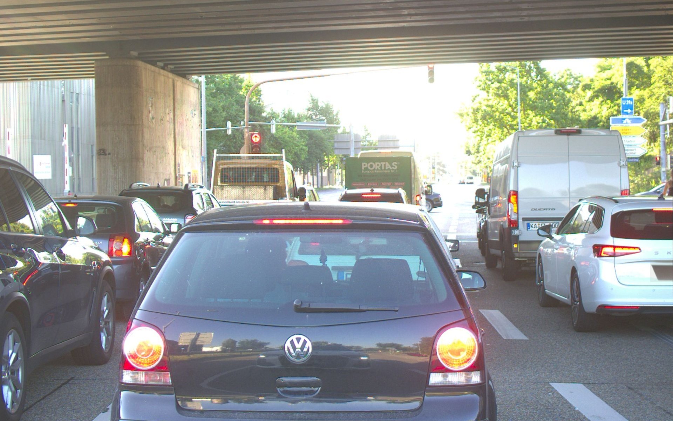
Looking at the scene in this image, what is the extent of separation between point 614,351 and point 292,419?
25.3 ft

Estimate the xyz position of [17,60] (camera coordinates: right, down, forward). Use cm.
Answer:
(-872, -398, 3305)

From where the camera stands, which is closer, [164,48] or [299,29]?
[299,29]

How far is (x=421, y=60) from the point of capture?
35.5 meters

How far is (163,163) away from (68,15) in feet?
27.2

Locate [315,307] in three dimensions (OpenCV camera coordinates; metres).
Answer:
(-0.08, 0.43, 5.20)

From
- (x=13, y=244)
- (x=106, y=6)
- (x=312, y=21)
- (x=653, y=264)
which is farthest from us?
(x=312, y=21)

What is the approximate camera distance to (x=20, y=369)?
299 inches

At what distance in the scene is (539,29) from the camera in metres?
28.9

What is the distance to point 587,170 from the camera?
19661 millimetres

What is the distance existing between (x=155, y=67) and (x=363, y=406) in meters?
27.7

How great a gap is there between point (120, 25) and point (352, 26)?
5.14 metres

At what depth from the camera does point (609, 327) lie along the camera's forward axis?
43.3 feet

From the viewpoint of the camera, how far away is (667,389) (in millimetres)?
9441

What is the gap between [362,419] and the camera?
4.69 metres

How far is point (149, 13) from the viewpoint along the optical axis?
24.1 meters

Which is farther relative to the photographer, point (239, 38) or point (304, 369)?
point (239, 38)

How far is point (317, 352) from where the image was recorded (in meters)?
4.65

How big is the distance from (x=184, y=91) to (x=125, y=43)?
3.79 meters

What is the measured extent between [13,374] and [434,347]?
11.7 feet

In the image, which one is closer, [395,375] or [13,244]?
[395,375]

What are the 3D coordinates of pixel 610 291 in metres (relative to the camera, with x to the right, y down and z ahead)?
(2.79, 0.86, 12.14)

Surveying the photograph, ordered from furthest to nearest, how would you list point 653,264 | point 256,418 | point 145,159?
point 145,159, point 653,264, point 256,418
